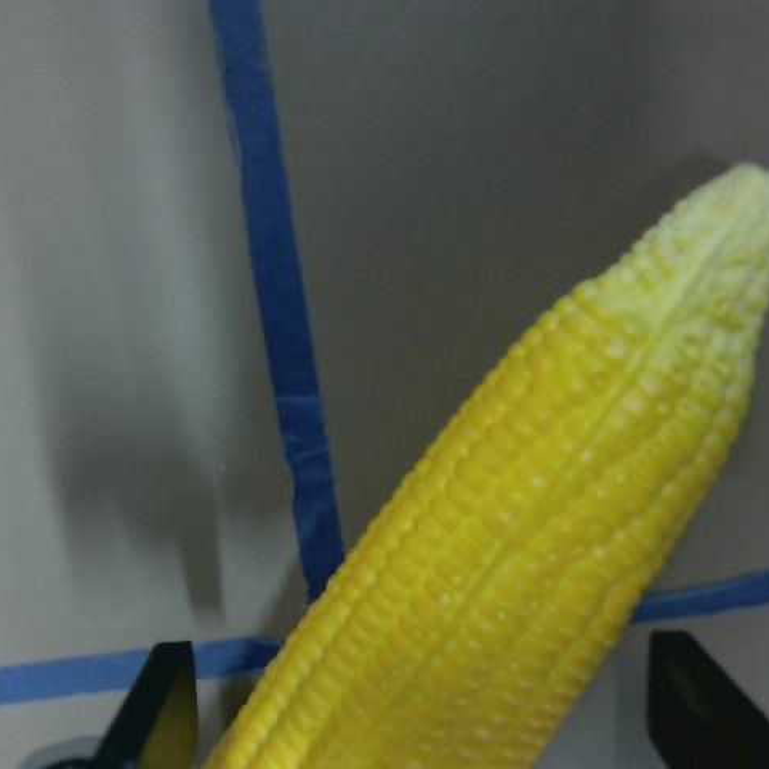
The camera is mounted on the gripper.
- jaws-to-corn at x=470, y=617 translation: right by 7 millimeters, up by 21 millimeters, back by 30 millimeters
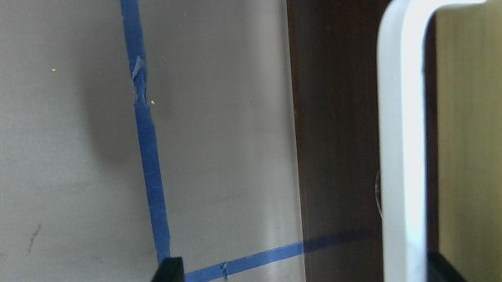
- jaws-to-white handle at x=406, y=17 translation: right by 33 millimeters, up by 96 millimeters, back by 24 millimeters
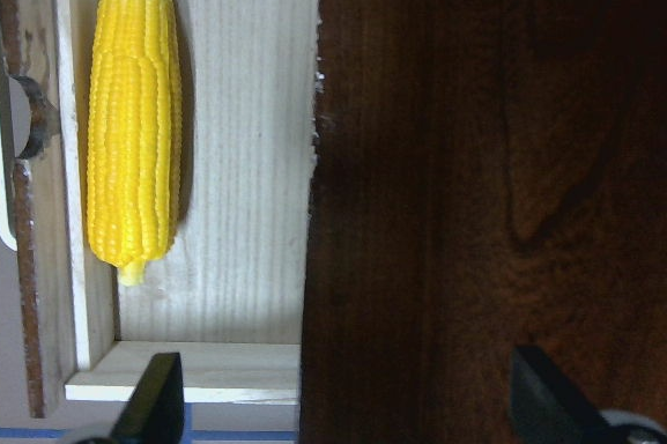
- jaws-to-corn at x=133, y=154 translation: left by 96 millimeters, up by 53 millimeters, forward by 114 millimeters
